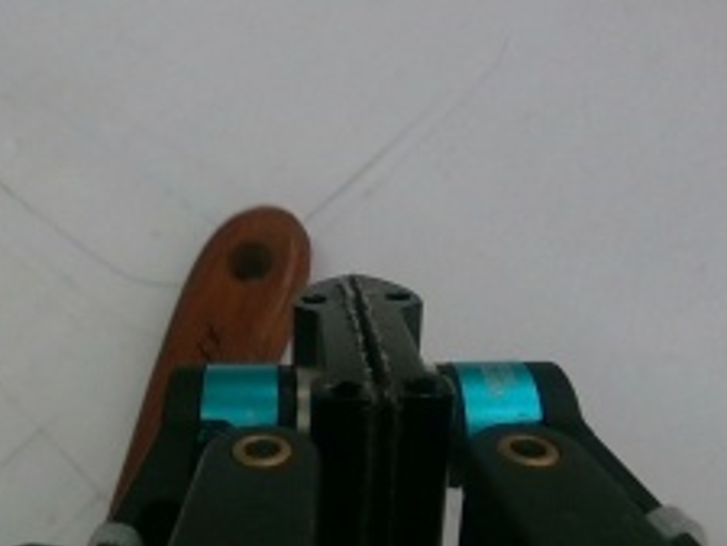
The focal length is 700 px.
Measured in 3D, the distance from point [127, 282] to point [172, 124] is 5.0 cm.
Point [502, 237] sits 16.1 cm from the camera.
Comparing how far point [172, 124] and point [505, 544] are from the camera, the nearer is point [505, 544].
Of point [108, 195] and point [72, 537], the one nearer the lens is point [72, 537].
